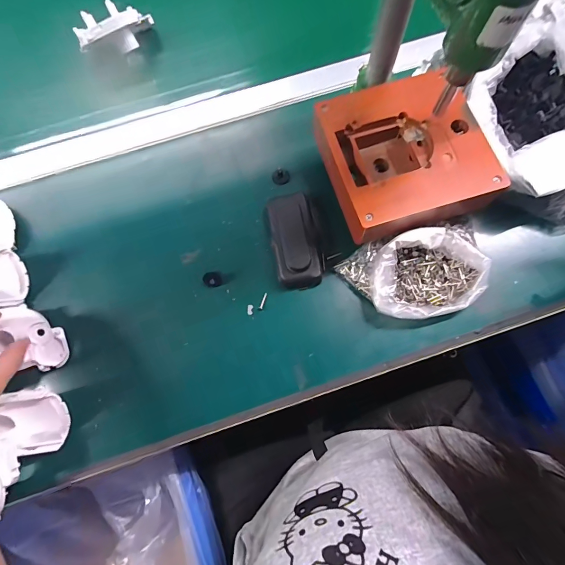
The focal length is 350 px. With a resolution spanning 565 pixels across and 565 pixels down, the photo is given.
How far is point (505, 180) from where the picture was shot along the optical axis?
0.34m

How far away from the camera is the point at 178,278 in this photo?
15.51 inches

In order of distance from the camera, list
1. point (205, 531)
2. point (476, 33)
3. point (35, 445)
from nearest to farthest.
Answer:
point (476, 33)
point (35, 445)
point (205, 531)

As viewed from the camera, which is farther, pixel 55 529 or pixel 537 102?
pixel 55 529

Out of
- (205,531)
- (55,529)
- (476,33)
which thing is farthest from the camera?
(55,529)

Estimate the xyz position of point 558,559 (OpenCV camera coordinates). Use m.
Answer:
(0.141, 0.141, 0.180)

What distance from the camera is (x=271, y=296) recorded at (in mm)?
385

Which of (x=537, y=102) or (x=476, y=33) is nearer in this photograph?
(x=476, y=33)

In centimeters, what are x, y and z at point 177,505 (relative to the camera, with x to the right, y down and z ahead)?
(-13.3, 28.3, 44.6)

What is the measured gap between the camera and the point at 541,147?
35.8cm

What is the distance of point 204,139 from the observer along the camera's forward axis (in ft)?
1.46

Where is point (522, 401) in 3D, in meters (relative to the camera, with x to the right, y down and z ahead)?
(0.459, 0.227, 0.671)

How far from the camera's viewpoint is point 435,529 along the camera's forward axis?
236mm

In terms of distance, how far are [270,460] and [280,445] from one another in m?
0.02

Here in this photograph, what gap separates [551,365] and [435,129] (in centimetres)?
49.2

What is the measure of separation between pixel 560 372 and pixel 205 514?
60.0 centimetres

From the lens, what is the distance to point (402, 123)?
36.7 cm

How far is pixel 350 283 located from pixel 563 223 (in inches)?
9.58

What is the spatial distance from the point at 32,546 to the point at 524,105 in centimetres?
91.4

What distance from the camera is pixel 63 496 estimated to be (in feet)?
1.76

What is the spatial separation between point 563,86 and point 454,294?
0.28 m

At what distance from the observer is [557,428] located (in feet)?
2.00

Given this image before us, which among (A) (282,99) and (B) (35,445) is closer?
(B) (35,445)
